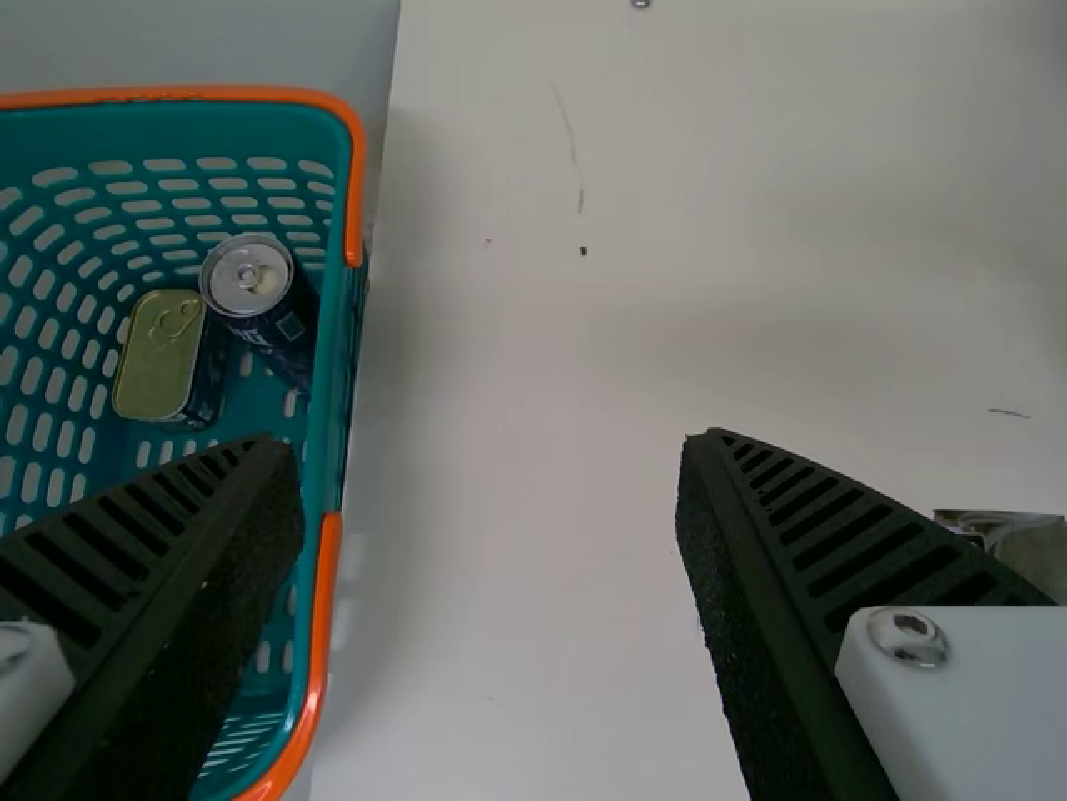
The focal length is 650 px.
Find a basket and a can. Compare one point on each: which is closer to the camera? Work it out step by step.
Basket: at (124, 182), depth ≈ 42.8 cm
Can: at (254, 284), depth ≈ 37.0 cm
Compare the depths: 37.0 < 42.8
Answer: can
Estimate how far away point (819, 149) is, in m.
0.418
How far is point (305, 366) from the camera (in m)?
0.432
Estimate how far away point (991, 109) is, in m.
0.429
